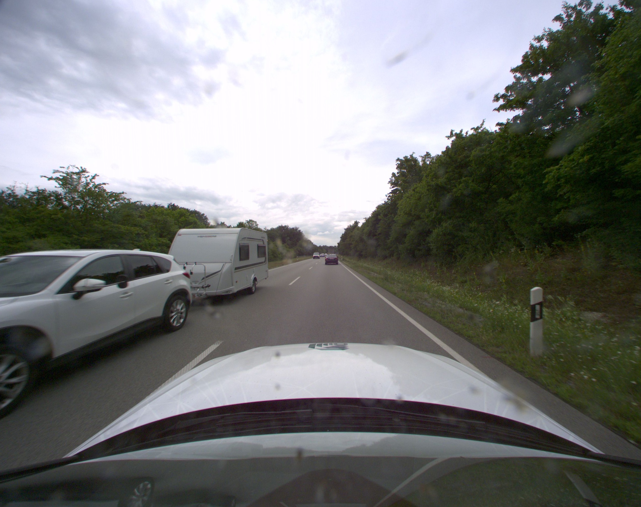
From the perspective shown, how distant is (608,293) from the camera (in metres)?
6.04

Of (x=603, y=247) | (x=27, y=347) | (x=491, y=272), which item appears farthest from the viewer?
(x=491, y=272)

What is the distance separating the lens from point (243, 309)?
266 inches

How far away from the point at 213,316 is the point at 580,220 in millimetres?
11474

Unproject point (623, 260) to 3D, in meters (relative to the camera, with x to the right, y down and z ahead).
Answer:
(7.69, 0.21, 6.18)

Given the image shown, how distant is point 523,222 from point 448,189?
200 inches

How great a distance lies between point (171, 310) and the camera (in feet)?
15.5

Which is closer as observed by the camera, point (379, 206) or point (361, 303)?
point (361, 303)

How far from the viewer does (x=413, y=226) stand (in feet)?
62.5

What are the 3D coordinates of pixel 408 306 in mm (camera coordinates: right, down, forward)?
(2318, 1508, 6685)

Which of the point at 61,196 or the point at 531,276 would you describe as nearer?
the point at 531,276

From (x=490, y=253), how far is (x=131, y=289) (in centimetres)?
1418

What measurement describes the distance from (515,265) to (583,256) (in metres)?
2.27

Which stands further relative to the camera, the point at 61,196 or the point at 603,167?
the point at 61,196

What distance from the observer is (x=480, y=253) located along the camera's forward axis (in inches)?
489

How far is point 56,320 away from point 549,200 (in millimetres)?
14962

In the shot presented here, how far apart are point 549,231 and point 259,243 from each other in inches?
485

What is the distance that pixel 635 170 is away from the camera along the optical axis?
18.5 ft

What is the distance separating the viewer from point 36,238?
16.7m

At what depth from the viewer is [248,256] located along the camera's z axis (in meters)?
8.85

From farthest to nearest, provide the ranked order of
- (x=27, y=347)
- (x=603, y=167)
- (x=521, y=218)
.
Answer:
(x=521, y=218) > (x=603, y=167) > (x=27, y=347)

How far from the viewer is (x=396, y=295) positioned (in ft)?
27.7

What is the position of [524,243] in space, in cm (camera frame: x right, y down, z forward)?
(842, -36, 1013)
